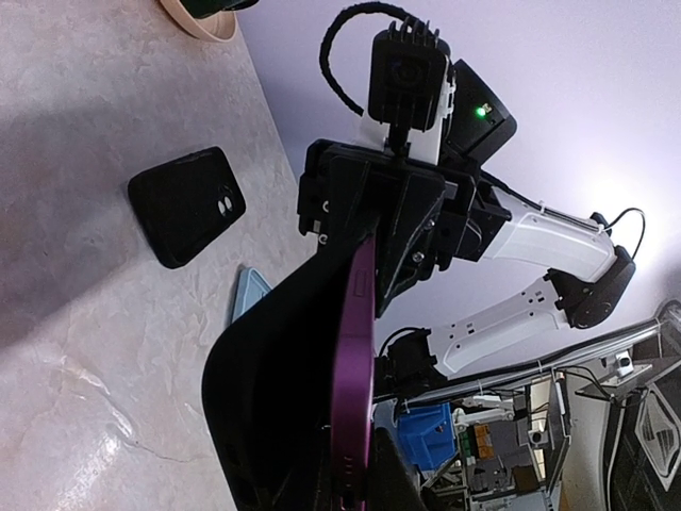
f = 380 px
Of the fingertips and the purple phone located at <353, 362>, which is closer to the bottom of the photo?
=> The fingertips
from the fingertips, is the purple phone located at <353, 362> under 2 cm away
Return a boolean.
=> False
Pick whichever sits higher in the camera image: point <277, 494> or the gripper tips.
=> The gripper tips
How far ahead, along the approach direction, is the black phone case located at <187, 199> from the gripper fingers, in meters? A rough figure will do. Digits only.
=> 0.22
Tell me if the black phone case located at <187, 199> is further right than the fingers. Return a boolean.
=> False
